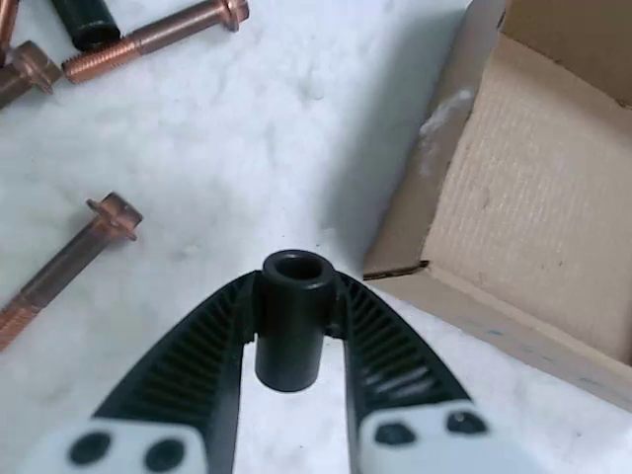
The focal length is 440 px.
### Identify the one closer to the camera: the cardboard box at pixel <533, 197> or the black sleeve at pixel <294, 318>.
the black sleeve

### So how far away from us is pixel <147, 428> in this picture?
Approximately 75 mm.

### Depth to pixel <327, 421>, please.
162 mm from the camera.

### Does pixel <518, 83> or pixel <343, 376> sit farther from the camera?
Pixel <518, 83> is farther.

### Depth of pixel <273, 276> from the viewer?
Somewhere near 115 mm.

### The black sleeve at pixel <294, 318> from the cardboard box at pixel <533, 197>, distance?
Close to 136 mm.

### What's the camera depth reading for pixel <384, 373>?
Close to 93 mm.

### What is the distance between the camera and pixel <32, 446>?
I'd estimate 142 mm.

